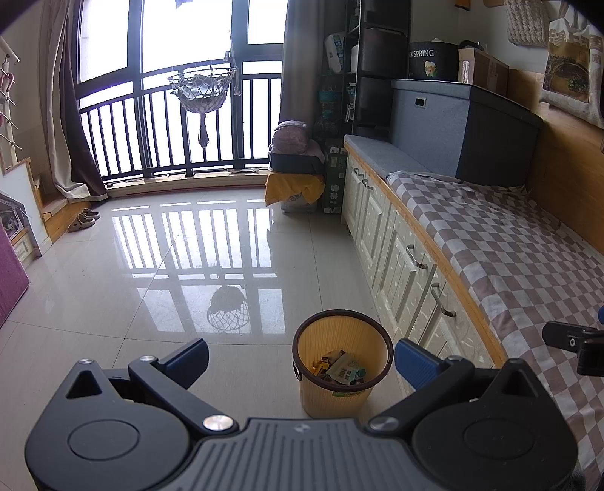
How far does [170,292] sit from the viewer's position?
116.8cm

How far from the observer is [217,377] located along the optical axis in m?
0.85

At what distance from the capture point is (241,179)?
2.15m

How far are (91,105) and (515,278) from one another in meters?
2.94

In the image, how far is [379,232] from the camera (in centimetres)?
100.9

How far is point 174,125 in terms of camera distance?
1.87 m

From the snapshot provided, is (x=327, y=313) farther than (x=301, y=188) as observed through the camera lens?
No

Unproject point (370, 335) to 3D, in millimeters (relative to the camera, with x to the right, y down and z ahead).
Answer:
(184, 161, 738)

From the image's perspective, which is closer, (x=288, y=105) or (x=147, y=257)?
(x=147, y=257)

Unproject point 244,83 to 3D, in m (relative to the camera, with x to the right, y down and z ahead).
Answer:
(-0.437, -1.448, 1.736)

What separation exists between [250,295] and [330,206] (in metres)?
0.88

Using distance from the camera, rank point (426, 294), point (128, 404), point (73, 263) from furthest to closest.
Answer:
point (73, 263), point (426, 294), point (128, 404)

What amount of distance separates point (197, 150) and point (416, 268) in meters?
2.03

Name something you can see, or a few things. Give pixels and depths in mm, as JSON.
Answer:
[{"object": "glossy floor", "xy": [150, 283], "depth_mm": 1211}, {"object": "grey storage box", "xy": [460, 128], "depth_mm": 711}, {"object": "checkered bed", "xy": [509, 246], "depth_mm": 512}, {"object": "yellow waste bin", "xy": [341, 371], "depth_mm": 759}]

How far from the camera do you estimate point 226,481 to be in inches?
1.63

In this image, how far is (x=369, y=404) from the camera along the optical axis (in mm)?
790

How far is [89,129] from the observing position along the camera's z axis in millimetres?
1724

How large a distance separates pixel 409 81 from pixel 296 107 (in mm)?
964
